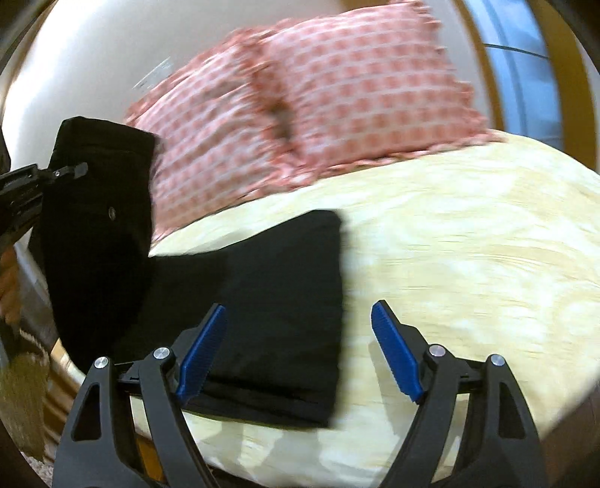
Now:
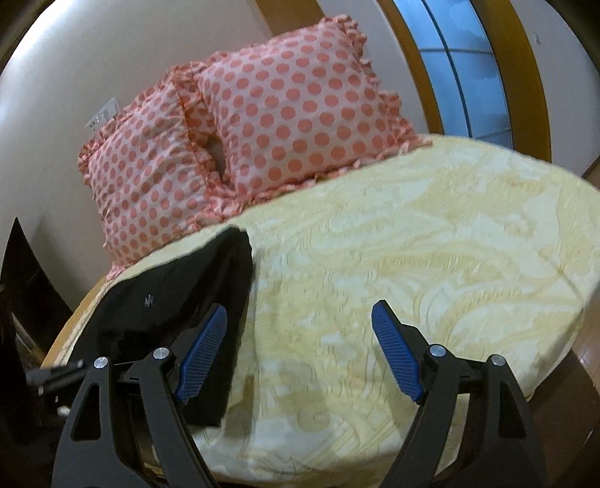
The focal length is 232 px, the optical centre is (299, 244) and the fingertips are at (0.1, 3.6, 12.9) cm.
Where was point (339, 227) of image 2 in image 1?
[435, 211]
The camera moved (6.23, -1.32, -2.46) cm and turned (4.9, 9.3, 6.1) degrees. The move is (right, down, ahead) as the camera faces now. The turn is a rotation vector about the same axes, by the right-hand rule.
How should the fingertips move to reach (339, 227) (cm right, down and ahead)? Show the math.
In image 1: (435, 211)
Lens distortion: too large to triangulate
Estimated depth ~ 26.6 cm
Right of the camera = (x - centre x) * depth / focal length = (339 - 299) * 26.6 / 232 = 4.6 cm
Down from the camera = (y - centre y) * depth / focal length = (227 - 244) * 26.6 / 232 = -1.9 cm
Offset = (right, down, depth) - fingertips = (4.6, -1.9, 26.6) - (0.1, 3.6, 12.9) = (4.5, -5.5, 13.7) cm
Between the fingers? no
